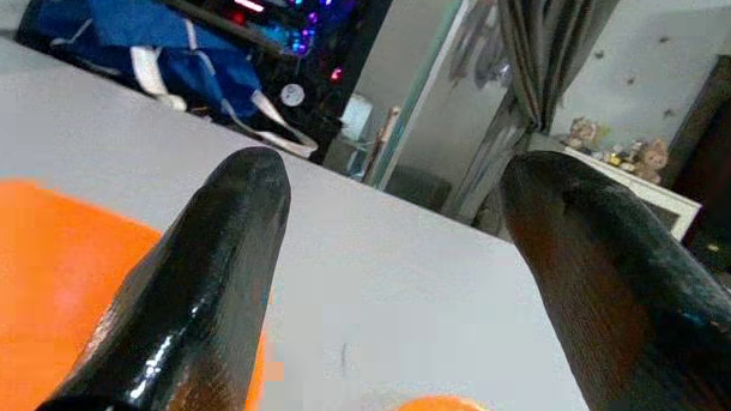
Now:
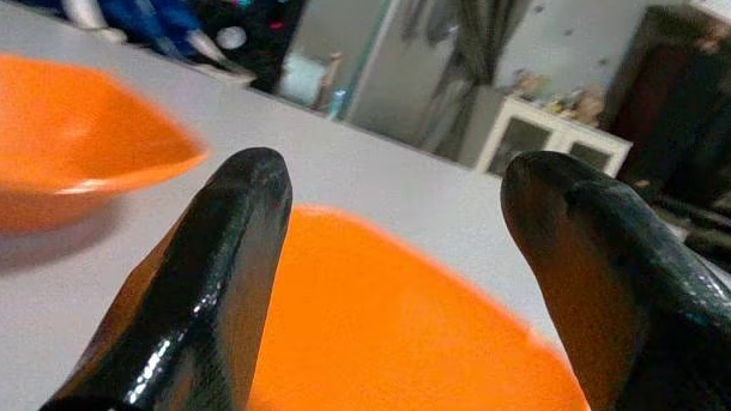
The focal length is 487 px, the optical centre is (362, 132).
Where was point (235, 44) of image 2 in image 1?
[294, 102]
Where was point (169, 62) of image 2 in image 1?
[229, 132]
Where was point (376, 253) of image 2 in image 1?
out of view
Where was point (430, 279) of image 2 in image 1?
out of view
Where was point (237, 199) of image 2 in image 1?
on the gripper
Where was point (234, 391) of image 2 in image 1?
on the gripper
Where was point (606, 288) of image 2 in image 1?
on the gripper
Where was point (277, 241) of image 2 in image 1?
on the gripper
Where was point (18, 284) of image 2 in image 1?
out of view
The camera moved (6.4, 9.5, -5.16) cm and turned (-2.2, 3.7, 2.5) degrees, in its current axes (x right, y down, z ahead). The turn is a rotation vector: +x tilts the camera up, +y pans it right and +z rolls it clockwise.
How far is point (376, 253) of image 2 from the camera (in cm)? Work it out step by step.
In image 1: out of view, so can't triangulate
Depth by eye ~ 32.7 cm
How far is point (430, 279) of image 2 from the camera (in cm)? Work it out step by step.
In image 1: out of view, so can't triangulate
Depth by eye ~ 32.1 cm
